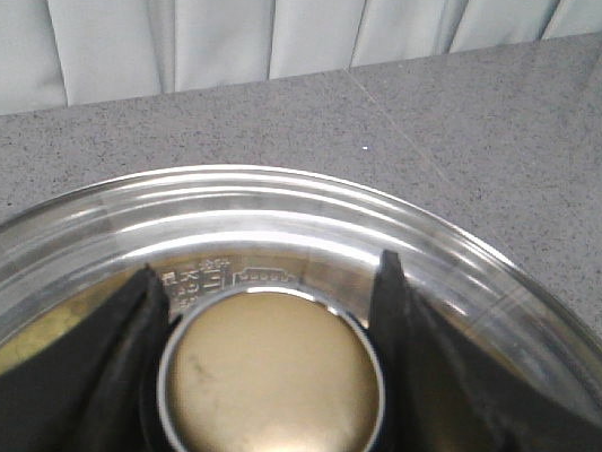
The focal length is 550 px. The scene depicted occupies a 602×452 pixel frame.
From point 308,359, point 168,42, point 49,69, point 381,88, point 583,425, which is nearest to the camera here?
point 583,425

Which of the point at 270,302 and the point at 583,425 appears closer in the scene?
the point at 583,425

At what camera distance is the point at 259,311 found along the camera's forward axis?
4.18 inches

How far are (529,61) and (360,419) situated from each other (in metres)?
0.620

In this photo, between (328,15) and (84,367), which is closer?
(84,367)

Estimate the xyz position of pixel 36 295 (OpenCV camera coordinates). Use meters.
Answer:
(-0.082, 0.021, 0.171)

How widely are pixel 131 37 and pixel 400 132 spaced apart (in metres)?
0.246

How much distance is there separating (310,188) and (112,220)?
72mm

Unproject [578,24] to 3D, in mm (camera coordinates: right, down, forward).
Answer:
(335, -244, 675)

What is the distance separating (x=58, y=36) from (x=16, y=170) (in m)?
0.108

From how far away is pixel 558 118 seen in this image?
21.47 inches

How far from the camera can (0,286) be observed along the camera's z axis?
0.167 meters

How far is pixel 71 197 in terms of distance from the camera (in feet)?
0.591

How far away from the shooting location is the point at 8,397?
2.81 inches

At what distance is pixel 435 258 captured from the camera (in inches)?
7.99

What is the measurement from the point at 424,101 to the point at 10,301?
453 millimetres

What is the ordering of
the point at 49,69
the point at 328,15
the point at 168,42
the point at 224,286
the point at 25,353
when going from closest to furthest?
1. the point at 25,353
2. the point at 224,286
3. the point at 49,69
4. the point at 168,42
5. the point at 328,15

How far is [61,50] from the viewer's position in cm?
42.8

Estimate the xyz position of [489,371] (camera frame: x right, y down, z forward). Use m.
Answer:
(0.028, 0.022, 0.086)

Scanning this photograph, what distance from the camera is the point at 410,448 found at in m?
0.096

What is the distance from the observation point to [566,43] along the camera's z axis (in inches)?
26.13

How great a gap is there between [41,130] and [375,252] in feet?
1.150

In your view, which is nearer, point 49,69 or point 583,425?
point 583,425
